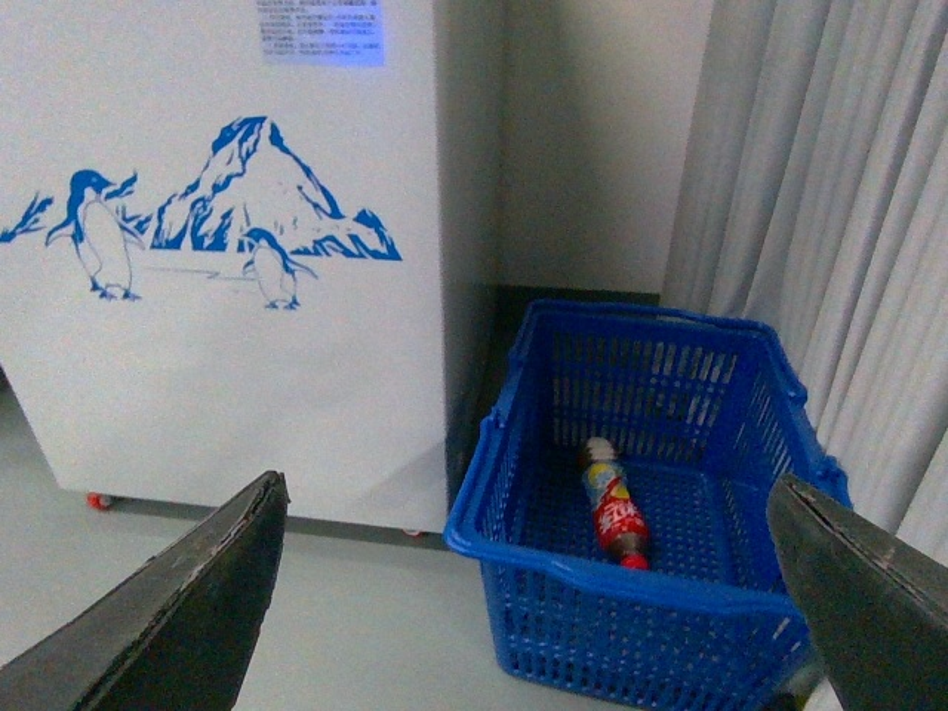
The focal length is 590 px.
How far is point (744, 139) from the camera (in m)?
0.805
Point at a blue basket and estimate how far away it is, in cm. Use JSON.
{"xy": [651, 624], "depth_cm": 51.2}
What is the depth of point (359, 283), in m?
0.548
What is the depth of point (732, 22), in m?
0.716
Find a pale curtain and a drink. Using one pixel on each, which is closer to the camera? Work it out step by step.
Pale curtain: at (831, 224), depth ≈ 51.5 cm
Drink: at (613, 504), depth ≈ 74.5 cm
Depths: 51.5 < 74.5
Answer: pale curtain
